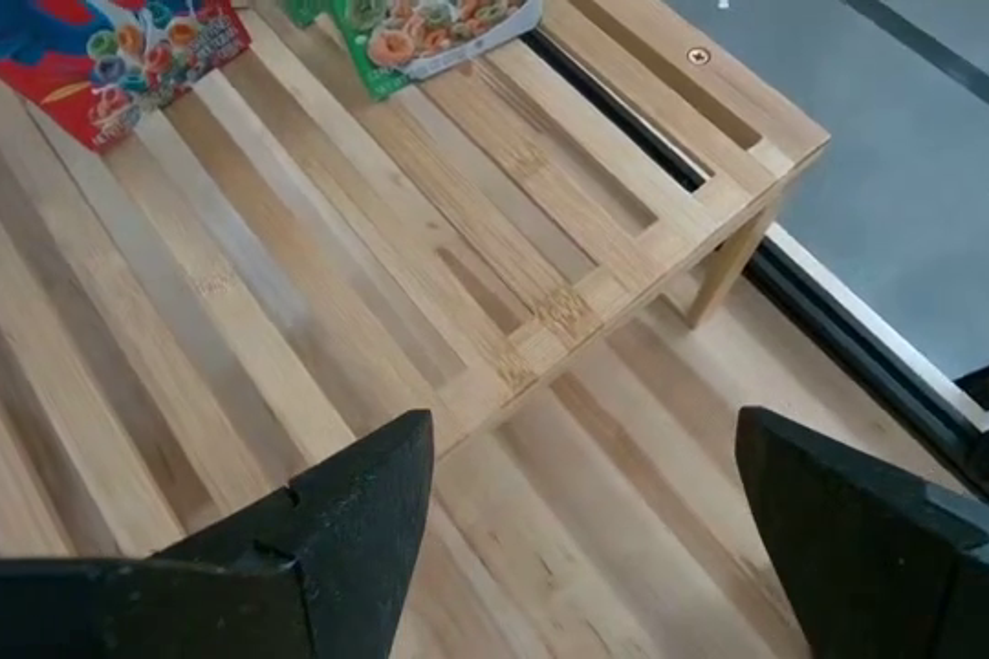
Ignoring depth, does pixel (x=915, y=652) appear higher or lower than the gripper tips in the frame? Lower.
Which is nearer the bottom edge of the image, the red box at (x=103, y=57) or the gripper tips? The gripper tips.
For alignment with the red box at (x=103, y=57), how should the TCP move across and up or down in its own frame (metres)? Left by 0.155 meters and up by 0.072 meters.
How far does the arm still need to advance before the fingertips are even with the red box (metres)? 0.119 meters.
